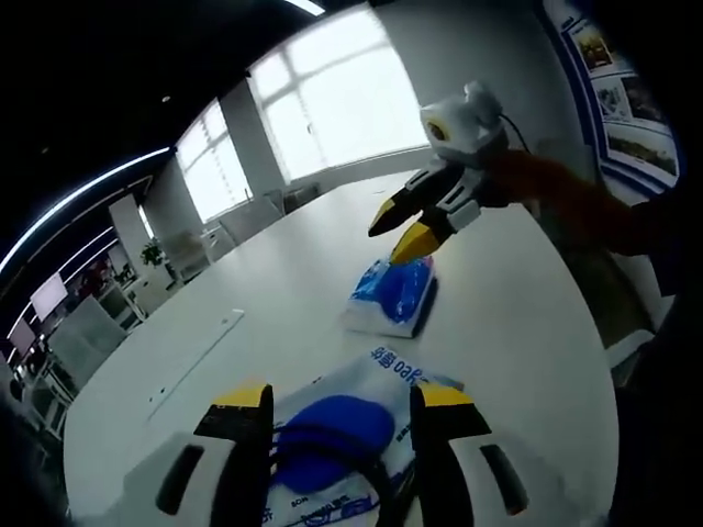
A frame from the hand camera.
Is it the white table seen at (x=517, y=329) or the blue disc seen at (x=334, y=423) that's farther from the camera?
(A) the white table (B) the blue disc
=> (A) the white table
Does pixel (x=279, y=389) appear deeper in the image than the long flat white strip seen at (x=197, y=357)?
(A) No (B) Yes
=> (A) No
whether the blue tissue pack seen at (x=392, y=294) is farther from the viewer than pixel (x=297, y=254)
(A) Yes (B) No
=> (B) No
Who's closer to the camera, pixel (x=405, y=439) or pixel (x=215, y=236)?
(A) pixel (x=405, y=439) (B) pixel (x=215, y=236)
=> (A) pixel (x=405, y=439)
If I'm looking through this camera, how far away is pixel (x=261, y=108)?
(A) 2.129 m (B) 4.328 m
=> (A) 2.129 m
How far away from the viewer does pixel (x=382, y=362) sit?
(A) 0.124 m (B) 0.217 m
=> (B) 0.217 m
Checking: how far is pixel (x=154, y=327) from my camera right now?
(A) 0.166 m (B) 0.556 m (C) 1.017 m (D) 0.304 m
=> (B) 0.556 m
